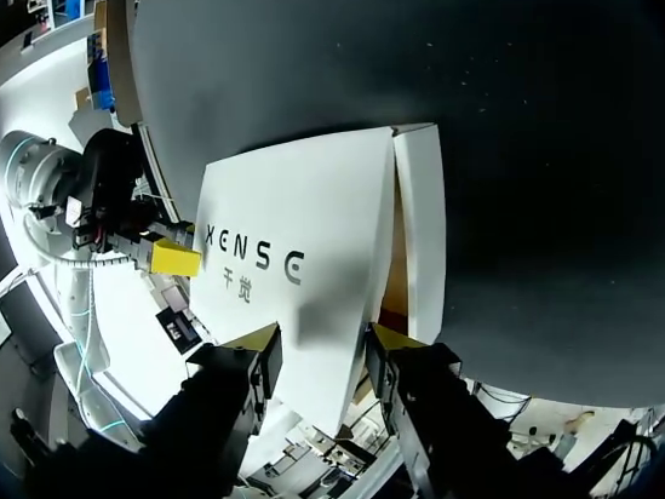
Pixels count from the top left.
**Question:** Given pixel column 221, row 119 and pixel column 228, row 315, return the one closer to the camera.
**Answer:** In the comparison between pixel column 221, row 119 and pixel column 228, row 315, the closer to the camera is pixel column 228, row 315.

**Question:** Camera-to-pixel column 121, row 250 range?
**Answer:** In this image, the depth of pixel column 121, row 250 is roughly 158 mm.

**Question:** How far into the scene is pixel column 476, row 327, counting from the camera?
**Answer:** The distance between the camera and pixel column 476, row 327 comes out to 146 mm.

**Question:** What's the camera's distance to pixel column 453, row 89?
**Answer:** The distance between the camera and pixel column 453, row 89 comes out to 90 mm.

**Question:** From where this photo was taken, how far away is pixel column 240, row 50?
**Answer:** The depth of pixel column 240, row 50 is 159 mm.

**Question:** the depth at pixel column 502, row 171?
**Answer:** The distance from the camera to pixel column 502, row 171 is 95 mm.

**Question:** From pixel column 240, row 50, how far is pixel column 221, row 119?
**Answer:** The segment joining pixel column 240, row 50 and pixel column 221, row 119 has a length of 88 mm.

